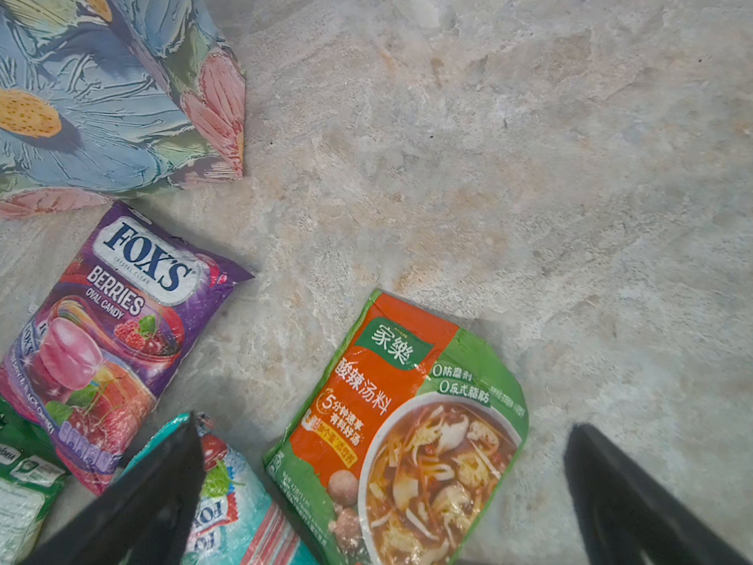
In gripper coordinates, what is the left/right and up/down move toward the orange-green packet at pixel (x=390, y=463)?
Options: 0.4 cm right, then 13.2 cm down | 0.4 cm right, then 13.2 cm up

0.4 cm right, then 13.2 cm down

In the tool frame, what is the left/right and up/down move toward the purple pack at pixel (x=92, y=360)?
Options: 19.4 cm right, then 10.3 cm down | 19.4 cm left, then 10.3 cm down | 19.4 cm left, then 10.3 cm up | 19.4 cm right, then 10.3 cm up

19.4 cm left, then 10.3 cm down

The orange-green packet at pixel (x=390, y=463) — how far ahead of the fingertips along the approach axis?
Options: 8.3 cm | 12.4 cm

8.3 cm

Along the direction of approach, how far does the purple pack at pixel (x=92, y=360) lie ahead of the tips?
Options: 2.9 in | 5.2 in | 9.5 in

5.2 in

